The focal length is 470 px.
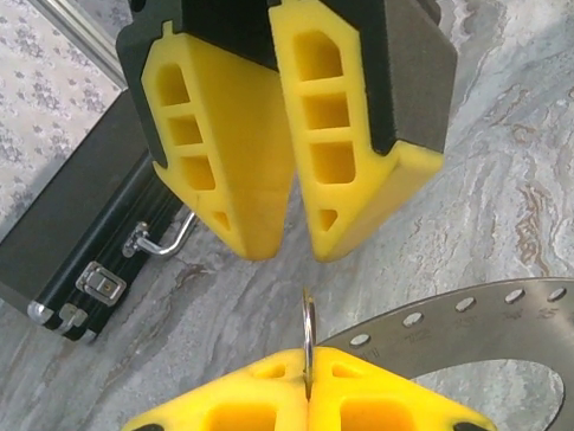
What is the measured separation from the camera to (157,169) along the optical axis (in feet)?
0.433

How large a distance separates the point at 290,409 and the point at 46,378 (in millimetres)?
448

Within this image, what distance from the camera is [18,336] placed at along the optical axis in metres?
0.519

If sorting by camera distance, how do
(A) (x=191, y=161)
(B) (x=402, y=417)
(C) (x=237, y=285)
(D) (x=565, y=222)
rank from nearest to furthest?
(B) (x=402, y=417) < (A) (x=191, y=161) < (D) (x=565, y=222) < (C) (x=237, y=285)

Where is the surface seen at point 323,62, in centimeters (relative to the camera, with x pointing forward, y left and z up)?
(10.1, -0.8, 3.4)

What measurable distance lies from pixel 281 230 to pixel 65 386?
362mm

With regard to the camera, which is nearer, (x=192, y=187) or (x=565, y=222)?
(x=192, y=187)

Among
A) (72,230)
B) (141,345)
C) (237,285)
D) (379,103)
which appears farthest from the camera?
(72,230)

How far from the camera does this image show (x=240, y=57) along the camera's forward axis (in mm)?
128

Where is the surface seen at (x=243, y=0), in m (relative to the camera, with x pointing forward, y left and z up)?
(0.129, 0.012, 0.061)

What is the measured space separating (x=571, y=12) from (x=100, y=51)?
0.746m

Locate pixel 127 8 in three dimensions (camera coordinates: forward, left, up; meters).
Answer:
(0.767, 0.267, 0.345)

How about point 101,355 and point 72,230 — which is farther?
point 72,230

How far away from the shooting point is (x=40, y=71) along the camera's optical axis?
744mm

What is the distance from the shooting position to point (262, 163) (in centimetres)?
13.5

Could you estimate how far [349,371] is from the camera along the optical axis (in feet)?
0.266

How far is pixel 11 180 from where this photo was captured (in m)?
0.672

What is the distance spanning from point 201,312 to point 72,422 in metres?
0.139

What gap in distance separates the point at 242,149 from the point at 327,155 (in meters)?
0.030

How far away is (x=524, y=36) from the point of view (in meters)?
0.338

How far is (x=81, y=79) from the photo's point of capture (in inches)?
31.53

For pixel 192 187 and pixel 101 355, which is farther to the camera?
pixel 101 355
